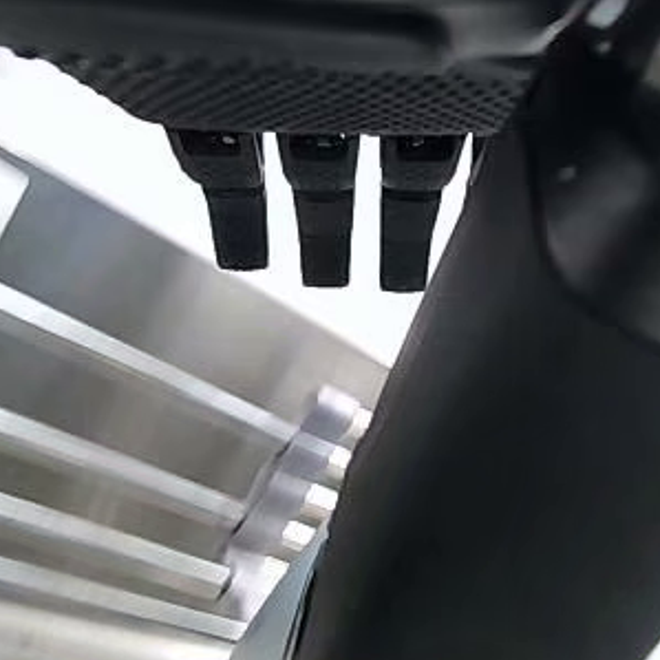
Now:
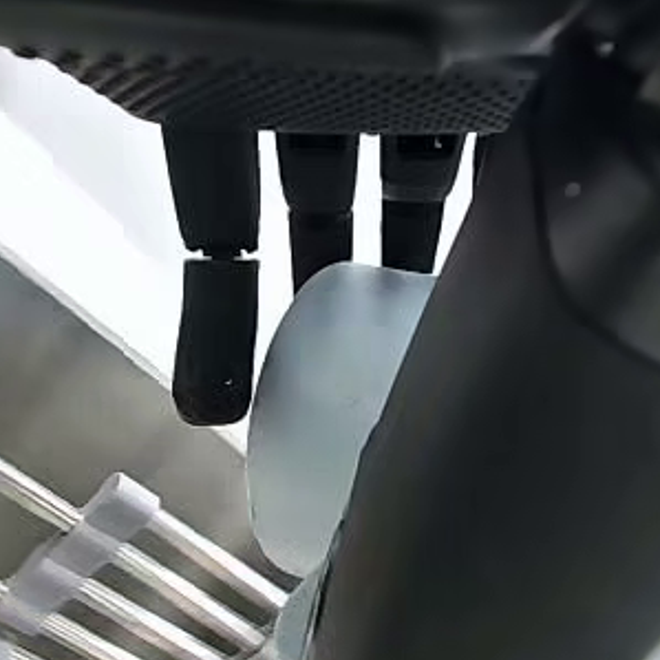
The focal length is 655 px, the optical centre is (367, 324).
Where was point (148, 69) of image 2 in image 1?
on the gripper
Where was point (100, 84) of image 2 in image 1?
on the gripper
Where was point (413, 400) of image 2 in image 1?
on the gripper
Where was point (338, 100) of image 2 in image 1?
on the gripper
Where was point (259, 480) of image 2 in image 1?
hidden
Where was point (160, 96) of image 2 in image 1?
on the gripper
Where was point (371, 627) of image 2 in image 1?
on the gripper
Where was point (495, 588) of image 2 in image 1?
on the gripper
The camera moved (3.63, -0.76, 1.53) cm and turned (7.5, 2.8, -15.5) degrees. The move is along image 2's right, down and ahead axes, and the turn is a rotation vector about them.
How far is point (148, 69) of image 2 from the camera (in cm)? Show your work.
Match in image 1: it moves with the camera, so can't triangulate
Depth by eye ≈ 7.3 cm
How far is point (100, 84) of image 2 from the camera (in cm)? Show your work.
Match in image 1: it moves with the camera, so can't triangulate
Depth by eye ≈ 8.0 cm
